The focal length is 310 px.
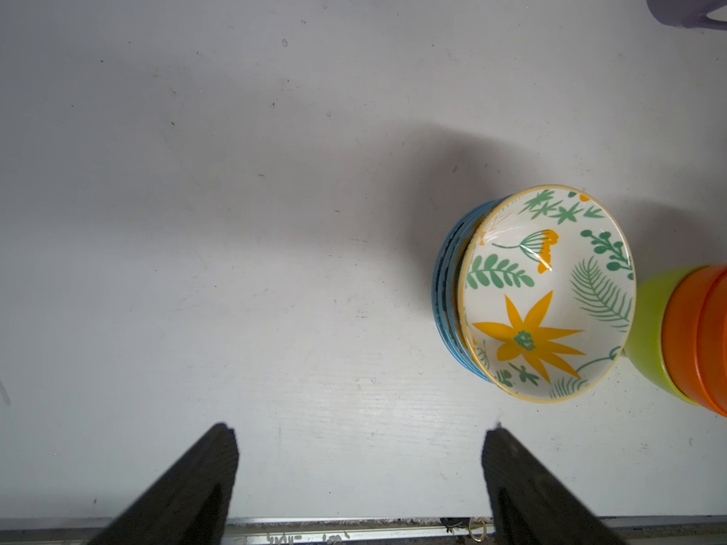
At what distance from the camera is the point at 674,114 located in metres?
0.319

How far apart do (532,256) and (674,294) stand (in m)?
0.126

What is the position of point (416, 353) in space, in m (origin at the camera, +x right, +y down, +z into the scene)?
(0.045, 0.064, 0.262)

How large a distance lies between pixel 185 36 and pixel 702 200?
0.516m

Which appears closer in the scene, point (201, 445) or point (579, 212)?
point (201, 445)

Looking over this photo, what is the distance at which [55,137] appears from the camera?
20.6 cm

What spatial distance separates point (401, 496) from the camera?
0.855 feet

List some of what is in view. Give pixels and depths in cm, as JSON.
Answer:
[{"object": "yellow-floral bowl", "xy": [545, 292], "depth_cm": 22.9}, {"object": "lime green bowl", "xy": [644, 330], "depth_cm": 26.4}]

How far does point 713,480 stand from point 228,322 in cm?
52.1

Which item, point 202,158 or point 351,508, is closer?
point 202,158

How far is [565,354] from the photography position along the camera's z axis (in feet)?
0.675

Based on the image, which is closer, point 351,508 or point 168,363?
point 168,363

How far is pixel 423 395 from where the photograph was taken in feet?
0.865

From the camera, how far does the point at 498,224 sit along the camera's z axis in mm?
204

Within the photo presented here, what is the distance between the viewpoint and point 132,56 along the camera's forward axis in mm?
215

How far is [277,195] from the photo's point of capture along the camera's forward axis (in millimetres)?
237

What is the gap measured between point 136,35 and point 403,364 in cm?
30.7

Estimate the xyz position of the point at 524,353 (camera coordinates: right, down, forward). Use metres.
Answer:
(0.112, 0.053, 0.214)
